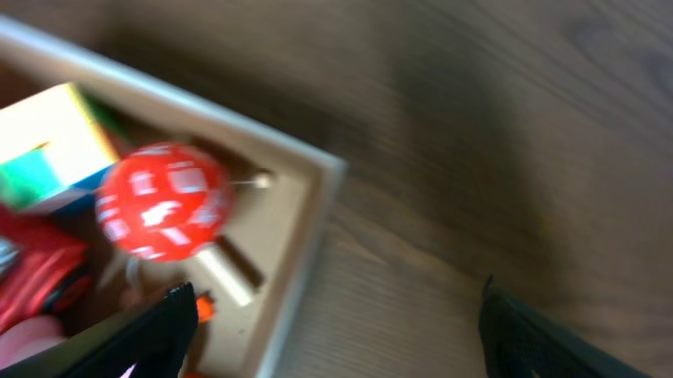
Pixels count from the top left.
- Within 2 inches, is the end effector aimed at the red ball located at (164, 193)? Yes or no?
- no
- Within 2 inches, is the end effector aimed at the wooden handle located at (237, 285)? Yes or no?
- no
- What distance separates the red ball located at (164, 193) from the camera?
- roughly 6 inches
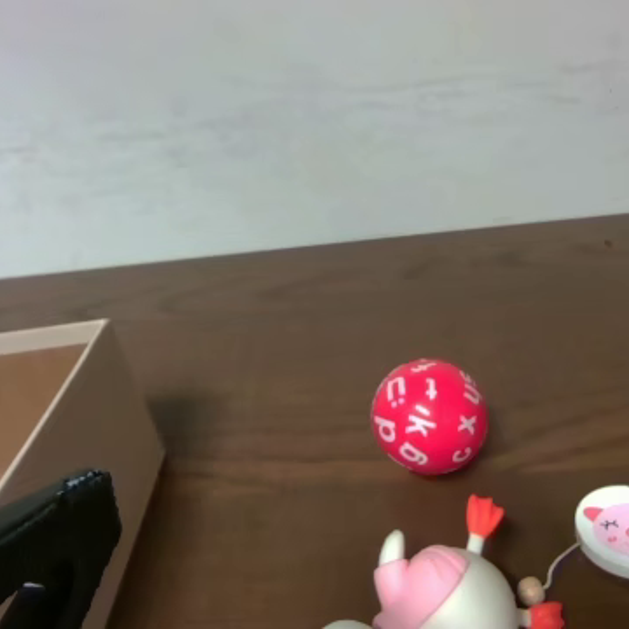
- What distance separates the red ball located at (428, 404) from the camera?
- roughly 11 inches
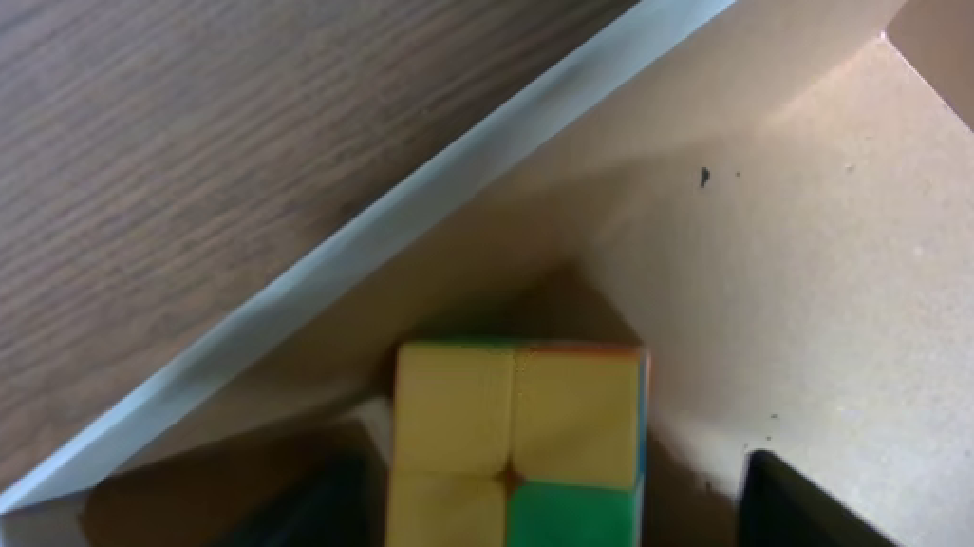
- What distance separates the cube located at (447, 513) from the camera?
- roughly 5 inches
